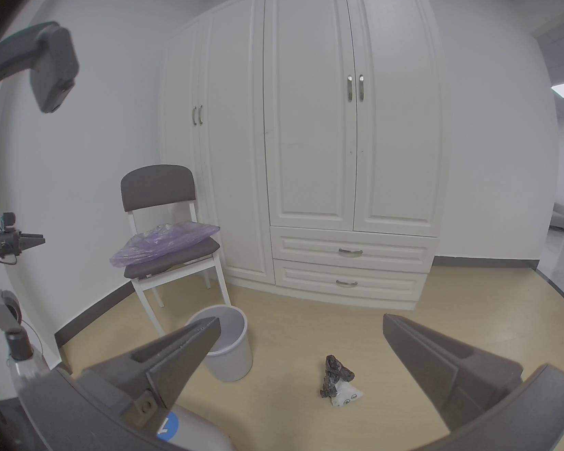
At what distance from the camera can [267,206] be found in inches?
33.76

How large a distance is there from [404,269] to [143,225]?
1693 mm

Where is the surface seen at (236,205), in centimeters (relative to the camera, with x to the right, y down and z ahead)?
(-24.2, -10.5, 92.4)

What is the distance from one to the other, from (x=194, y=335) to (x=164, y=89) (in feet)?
4.688

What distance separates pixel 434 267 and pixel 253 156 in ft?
4.961

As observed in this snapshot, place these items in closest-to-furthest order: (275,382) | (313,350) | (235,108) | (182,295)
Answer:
1. (275,382)
2. (313,350)
3. (235,108)
4. (182,295)

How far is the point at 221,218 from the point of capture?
0.988m

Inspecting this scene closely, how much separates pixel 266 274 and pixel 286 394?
0.621 m

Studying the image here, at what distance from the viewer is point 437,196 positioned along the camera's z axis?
0.563 meters

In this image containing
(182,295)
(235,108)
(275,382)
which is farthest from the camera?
(182,295)

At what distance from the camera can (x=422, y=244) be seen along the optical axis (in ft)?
2.084

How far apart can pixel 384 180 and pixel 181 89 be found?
120.8 centimetres

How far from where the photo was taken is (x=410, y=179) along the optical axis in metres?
0.592

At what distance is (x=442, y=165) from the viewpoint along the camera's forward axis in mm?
521

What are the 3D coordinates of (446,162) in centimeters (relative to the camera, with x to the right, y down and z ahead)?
(64.5, -25.9, 51.1)

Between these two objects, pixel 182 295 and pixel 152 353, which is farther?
pixel 182 295

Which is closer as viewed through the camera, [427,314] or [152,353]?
[152,353]

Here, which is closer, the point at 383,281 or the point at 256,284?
the point at 383,281

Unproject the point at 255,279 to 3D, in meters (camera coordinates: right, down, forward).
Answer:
(-0.163, 0.329, 1.049)

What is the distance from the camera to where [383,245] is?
0.706 m

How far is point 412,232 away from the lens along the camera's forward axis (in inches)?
25.38

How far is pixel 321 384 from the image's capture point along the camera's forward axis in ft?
1.630

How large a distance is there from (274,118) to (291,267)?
72.5cm
